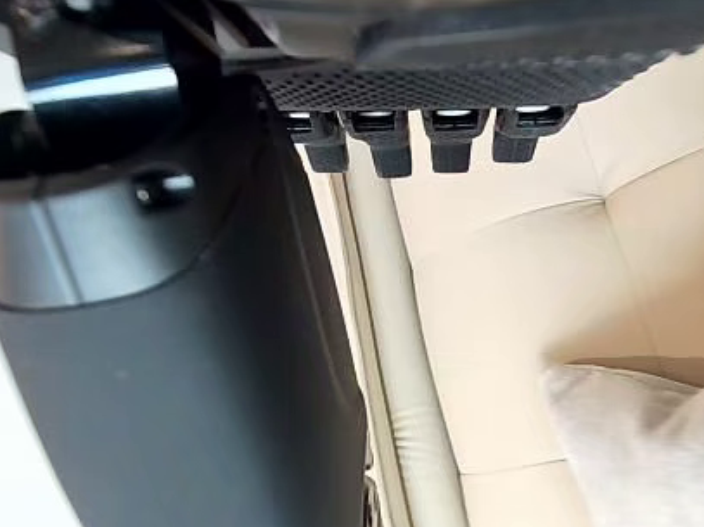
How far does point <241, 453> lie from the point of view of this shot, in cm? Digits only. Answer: 5.9
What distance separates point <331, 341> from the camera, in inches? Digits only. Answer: 2.8
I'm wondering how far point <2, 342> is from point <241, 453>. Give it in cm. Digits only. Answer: 2.6
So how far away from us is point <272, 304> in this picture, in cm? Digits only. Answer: 5.8
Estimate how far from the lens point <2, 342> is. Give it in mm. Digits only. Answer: 52
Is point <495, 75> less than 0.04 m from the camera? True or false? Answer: false
